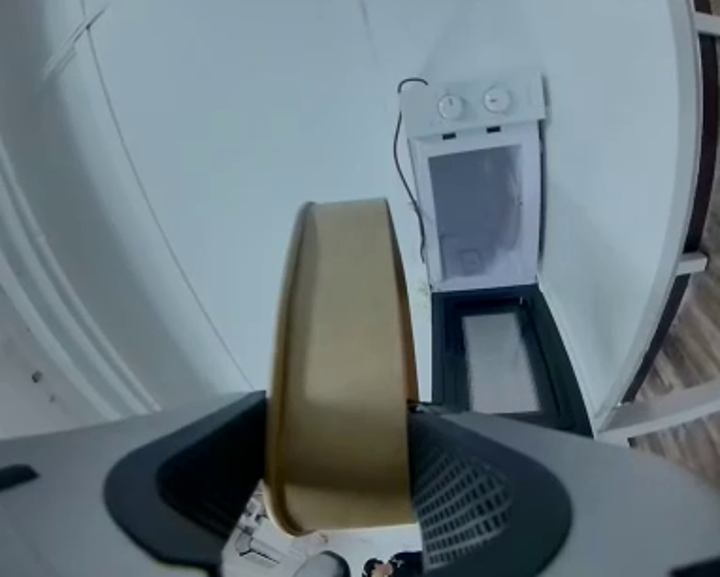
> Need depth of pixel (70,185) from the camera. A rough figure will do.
That's 118 centimeters.
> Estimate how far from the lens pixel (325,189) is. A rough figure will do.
Maybe 97 centimeters.
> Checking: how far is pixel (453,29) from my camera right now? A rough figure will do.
Depth: 59 centimeters.
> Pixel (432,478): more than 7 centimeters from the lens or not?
Yes.
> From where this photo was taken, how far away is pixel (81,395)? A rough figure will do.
Roughly 132 centimeters from the viewpoint.
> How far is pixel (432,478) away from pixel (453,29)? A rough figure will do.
roughly 95 centimeters
